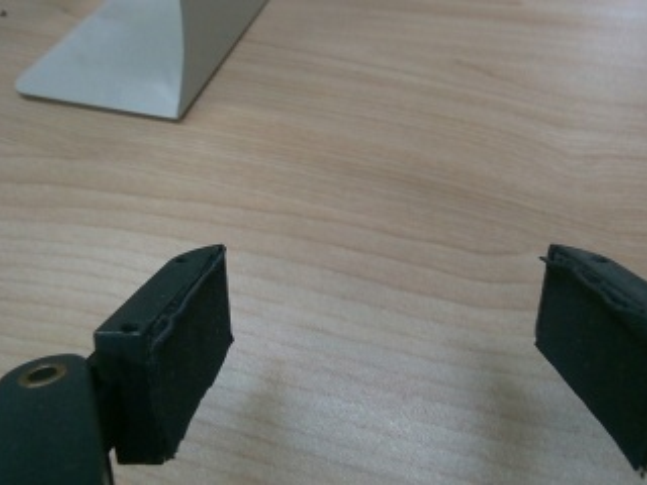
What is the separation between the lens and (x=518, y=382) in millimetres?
112

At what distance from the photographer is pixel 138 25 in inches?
8.62

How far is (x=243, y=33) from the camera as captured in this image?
210mm

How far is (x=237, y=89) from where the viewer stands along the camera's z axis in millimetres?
187

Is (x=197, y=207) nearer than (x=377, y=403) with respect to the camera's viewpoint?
No

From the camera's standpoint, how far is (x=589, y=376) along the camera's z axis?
76 millimetres

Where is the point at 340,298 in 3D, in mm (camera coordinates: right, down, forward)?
(5, 16, 129)

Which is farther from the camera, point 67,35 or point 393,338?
point 67,35

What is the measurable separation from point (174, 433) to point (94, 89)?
171 millimetres

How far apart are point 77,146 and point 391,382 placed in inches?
5.83

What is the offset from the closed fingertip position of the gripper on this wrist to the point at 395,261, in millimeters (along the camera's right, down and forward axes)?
(7, -1, 23)

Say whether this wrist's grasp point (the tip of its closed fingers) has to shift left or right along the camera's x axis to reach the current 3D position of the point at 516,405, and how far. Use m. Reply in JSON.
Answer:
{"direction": "right", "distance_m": 0.034}

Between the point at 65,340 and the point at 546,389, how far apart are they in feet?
0.438

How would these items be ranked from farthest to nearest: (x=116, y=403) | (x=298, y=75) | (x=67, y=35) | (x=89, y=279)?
(x=67, y=35) > (x=298, y=75) > (x=89, y=279) > (x=116, y=403)

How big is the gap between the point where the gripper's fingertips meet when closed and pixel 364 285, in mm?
20

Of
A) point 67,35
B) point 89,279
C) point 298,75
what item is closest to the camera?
point 89,279

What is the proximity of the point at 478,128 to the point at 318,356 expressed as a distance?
105 mm

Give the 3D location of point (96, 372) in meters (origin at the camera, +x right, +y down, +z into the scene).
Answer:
(-0.033, 0.019, 0.065)

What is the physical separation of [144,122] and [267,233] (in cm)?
7.9

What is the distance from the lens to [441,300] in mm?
126

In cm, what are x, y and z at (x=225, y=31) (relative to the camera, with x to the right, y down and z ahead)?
(-4.2, -9.2, 19.3)

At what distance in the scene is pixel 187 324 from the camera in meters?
0.074

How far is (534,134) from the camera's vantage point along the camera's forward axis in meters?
0.159

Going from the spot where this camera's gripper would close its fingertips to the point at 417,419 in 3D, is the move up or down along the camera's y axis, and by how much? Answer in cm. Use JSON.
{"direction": "down", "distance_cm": 3.8}

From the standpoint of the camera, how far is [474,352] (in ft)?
0.384

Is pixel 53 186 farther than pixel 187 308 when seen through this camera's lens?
Yes

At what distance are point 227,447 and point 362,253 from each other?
6.6 centimetres
